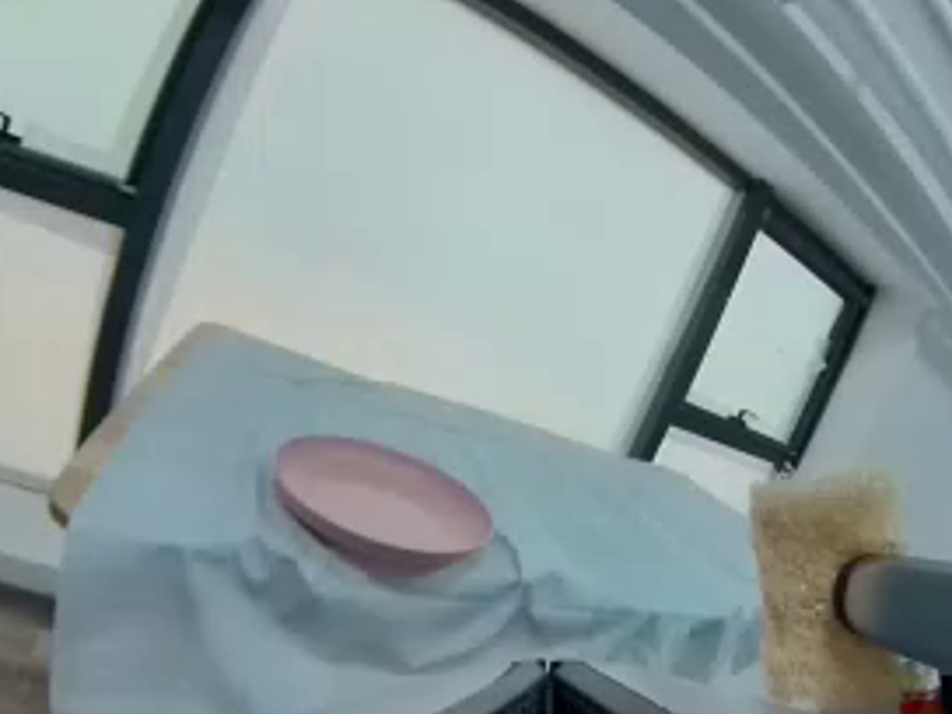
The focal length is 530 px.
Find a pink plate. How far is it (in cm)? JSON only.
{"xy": [376, 505], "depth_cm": 57.4}
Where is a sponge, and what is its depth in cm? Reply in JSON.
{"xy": [810, 530], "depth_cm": 14.3}
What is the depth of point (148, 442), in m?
0.449
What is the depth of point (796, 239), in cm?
184.3
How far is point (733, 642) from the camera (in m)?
0.711
